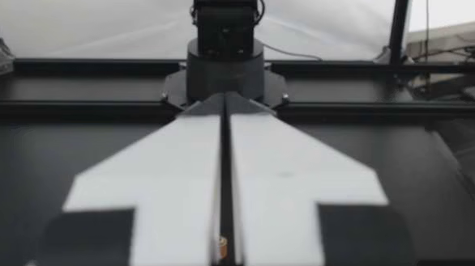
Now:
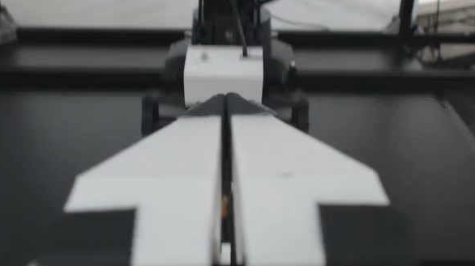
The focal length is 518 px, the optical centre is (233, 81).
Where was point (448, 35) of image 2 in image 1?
[438, 64]
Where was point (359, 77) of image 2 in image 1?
[351, 108]
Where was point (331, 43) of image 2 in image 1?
[324, 73]
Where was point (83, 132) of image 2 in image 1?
[79, 167]
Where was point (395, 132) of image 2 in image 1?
[386, 164]
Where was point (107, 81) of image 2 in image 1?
[103, 114]
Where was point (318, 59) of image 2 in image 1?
[310, 90]
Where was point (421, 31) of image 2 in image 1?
[411, 61]
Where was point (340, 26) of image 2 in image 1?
[332, 55]
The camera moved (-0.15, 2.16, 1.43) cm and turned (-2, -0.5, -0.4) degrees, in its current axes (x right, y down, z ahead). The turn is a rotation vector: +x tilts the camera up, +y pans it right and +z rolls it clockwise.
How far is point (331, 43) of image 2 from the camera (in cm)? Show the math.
In image 1: (324, 73)
Lens distortion: small
Corrected for the turn = (324, 73) rotated by (2, 0.5, 0.4) degrees = (329, 56)
Disparity in y = 56 - 43 = 13 px
Pixels from centre = 56 - 81 = -25 px
Depth = (focal length * move down - pixels from centre * move ahead) / disparity = (518 * 2.16 - (-25) * 1.43) / 13 = (1118.88 - (-35.75)) / 13 = 1154.63 / 13 = 88.8 cm
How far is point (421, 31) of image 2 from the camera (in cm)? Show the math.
In image 1: (411, 61)
Lens distortion: small
Corrected for the turn = (411, 61) rotated by (2, 0.5, 0.4) degrees = (417, 44)
Disparity in y = 44 - 31 = 13 px
Pixels from centre = 44 - 81 = -37 px
Depth = (focal length * move down - pixels from centre * move ahead) / disparity = (518 * 2.16 - (-37) * 1.43) / 13 = (1118.88 - (-52.91)) / 13 = 1171.79 / 13 = 90.1 cm
